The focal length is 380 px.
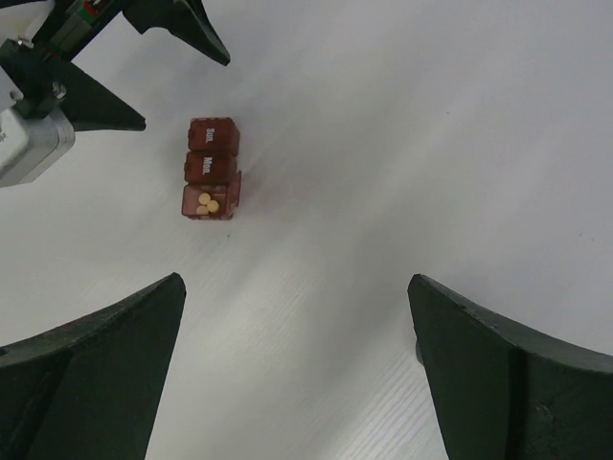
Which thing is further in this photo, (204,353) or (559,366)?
(204,353)

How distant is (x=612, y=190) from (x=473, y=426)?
28.1cm

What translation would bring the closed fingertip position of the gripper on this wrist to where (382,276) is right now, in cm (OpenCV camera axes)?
(6.4, 1.4, 14.8)

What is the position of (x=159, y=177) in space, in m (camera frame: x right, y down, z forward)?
(-0.133, -0.050, 0.339)

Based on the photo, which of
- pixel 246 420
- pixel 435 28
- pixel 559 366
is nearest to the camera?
pixel 559 366

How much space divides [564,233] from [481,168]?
0.259 feet

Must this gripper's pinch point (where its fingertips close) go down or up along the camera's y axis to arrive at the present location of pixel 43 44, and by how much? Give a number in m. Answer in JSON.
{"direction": "up", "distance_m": 0.109}

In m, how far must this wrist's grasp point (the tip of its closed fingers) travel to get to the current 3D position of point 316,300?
0.156

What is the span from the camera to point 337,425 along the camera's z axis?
0.282m

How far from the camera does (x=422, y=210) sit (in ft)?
0.989

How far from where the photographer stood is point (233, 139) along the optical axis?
314mm

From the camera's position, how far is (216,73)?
0.350 metres

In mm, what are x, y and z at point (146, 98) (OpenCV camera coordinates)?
(-153, -129, 356)

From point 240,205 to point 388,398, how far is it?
0.194m

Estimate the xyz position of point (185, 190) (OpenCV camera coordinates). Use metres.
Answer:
(-0.100, -0.036, 0.310)

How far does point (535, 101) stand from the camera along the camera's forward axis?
0.997 feet

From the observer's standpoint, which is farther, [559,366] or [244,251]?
[244,251]

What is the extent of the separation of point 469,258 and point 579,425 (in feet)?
0.801

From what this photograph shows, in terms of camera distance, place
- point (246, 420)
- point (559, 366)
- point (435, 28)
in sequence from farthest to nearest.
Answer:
point (435, 28), point (246, 420), point (559, 366)

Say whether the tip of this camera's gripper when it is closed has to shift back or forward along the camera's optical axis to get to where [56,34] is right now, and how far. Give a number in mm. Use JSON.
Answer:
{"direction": "forward", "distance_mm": 24}

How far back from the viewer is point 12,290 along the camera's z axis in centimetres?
33.9

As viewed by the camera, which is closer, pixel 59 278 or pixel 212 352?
pixel 212 352

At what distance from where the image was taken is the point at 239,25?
0.356 m

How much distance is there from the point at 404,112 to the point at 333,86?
0.067 m

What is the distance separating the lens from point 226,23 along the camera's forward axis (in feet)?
1.177

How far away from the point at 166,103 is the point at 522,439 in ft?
1.203

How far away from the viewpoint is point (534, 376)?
0.071 m
